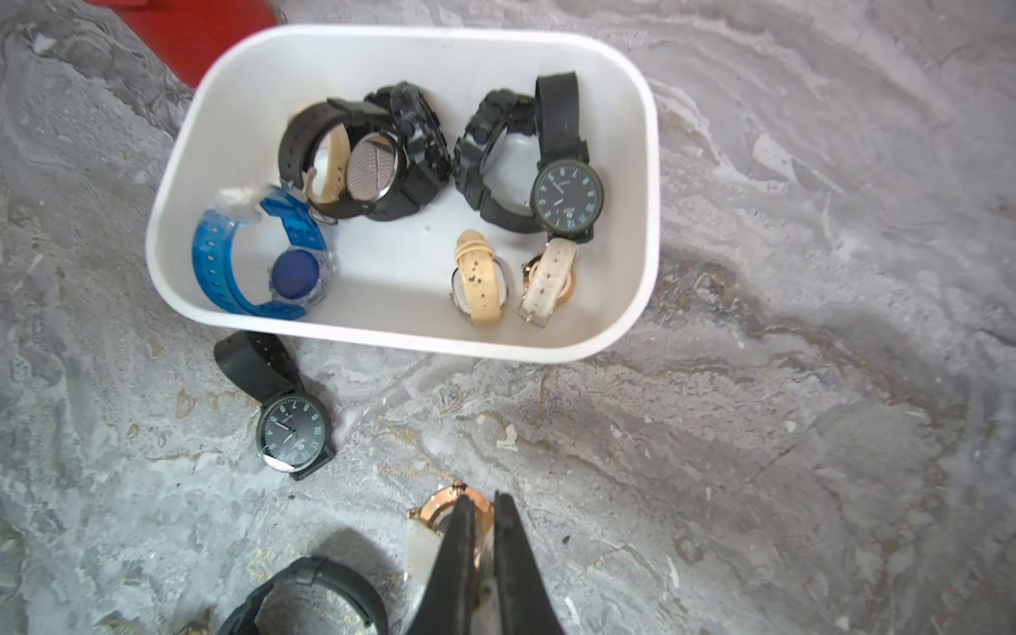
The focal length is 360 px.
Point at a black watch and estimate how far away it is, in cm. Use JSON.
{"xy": [255, 362], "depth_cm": 19.9}
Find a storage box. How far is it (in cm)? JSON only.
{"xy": [298, 64], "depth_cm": 21.9}
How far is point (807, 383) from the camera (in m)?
0.204
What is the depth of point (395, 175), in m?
0.198
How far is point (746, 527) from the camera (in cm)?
18.9
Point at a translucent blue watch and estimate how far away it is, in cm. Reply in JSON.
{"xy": [301, 270], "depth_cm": 22.1}
